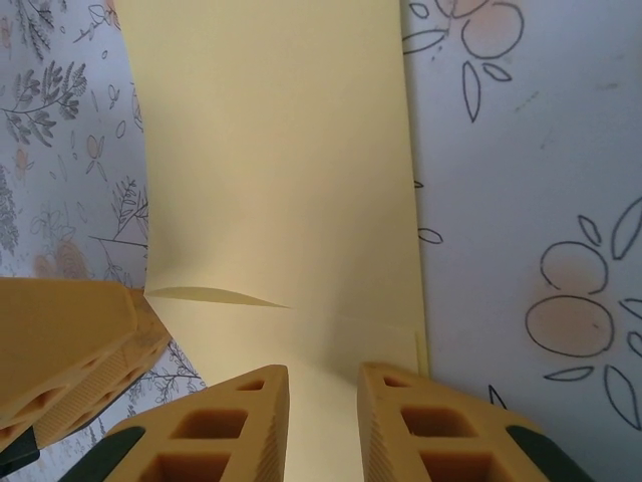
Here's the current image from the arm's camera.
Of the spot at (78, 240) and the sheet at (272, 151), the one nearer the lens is the sheet at (272, 151).
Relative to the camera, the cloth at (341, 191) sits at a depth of 9 cm.
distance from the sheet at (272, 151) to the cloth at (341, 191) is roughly 2 cm
